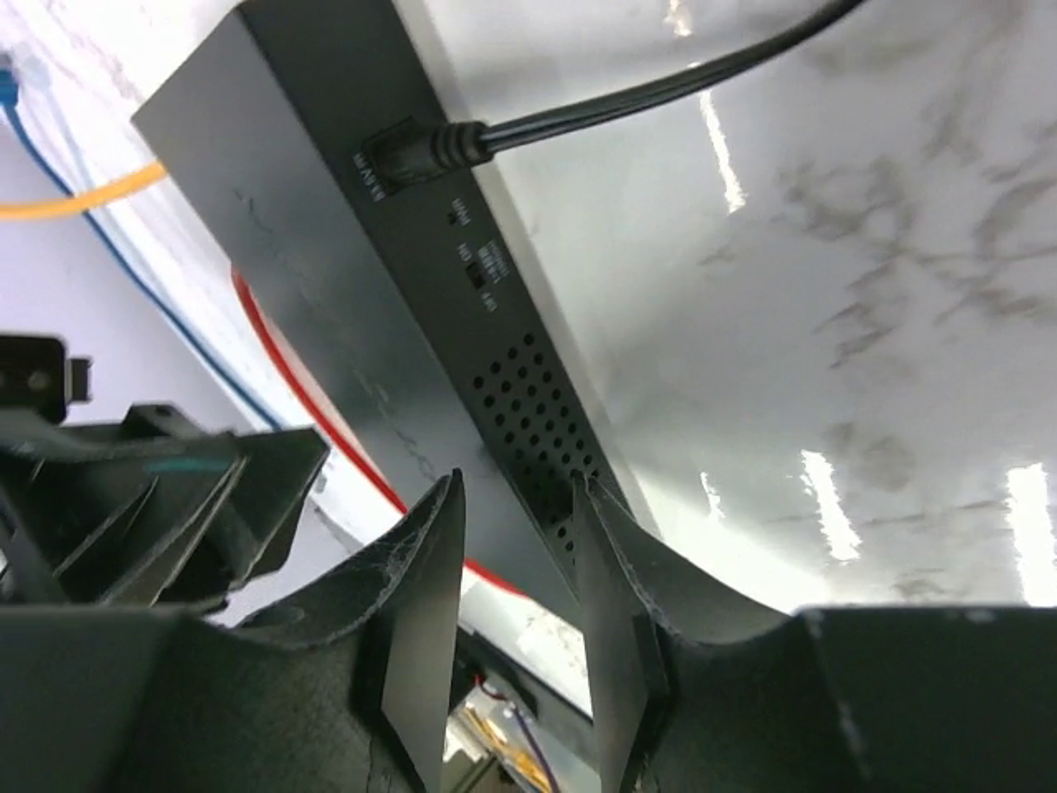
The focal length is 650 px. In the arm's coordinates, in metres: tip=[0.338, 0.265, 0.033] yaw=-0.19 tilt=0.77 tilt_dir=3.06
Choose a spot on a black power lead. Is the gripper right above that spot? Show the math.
Black power lead: pixel (628, 108)
Where the gripper would land: (517, 488)
Error right in the picture ≈ 0.006 m
Error up in the picture ≈ 0.088 m
Picture right, in the arm's axes = (cos(yaw), sin(yaw)) = (cos(-0.19), sin(-0.19)) = (0.982, -0.189)
Picture up, in the arm's axes = (-sin(yaw), cos(yaw)) = (0.189, 0.982)
Move = error right × picture right + error up × picture up = 0.006 × (0.982, -0.189) + 0.088 × (0.189, 0.982) = (0.023, 0.085) m
New position = tip + move = (0.338, 0.265) + (0.023, 0.085) = (0.361, 0.350) m
Distance to move = √(0.023² + 0.085²) = 0.088 m
Lined up (within 0.02 m)? 0.088 ≥ 0.02, so no
